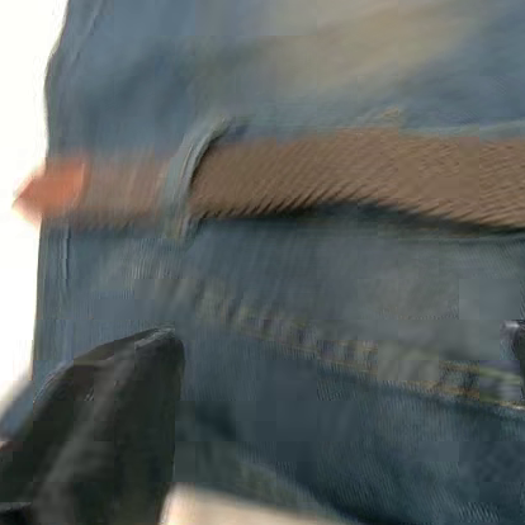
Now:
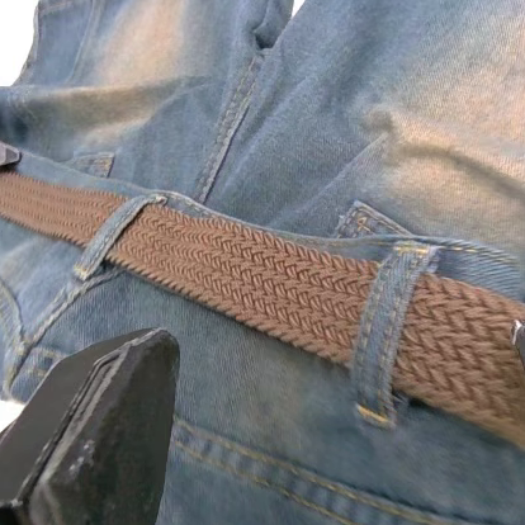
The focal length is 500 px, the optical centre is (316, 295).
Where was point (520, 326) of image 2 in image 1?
on the gripper
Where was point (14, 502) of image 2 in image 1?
on the gripper
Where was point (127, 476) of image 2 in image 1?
on the gripper
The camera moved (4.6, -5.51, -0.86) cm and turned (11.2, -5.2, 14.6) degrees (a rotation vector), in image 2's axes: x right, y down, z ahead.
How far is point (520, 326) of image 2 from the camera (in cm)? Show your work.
Same point in image 1: it moves with the camera, so can't triangulate
Depth ≈ 9.8 cm
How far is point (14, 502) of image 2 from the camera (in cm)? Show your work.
Same point in image 1: it moves with the camera, so can't triangulate
Depth ≈ 5.3 cm
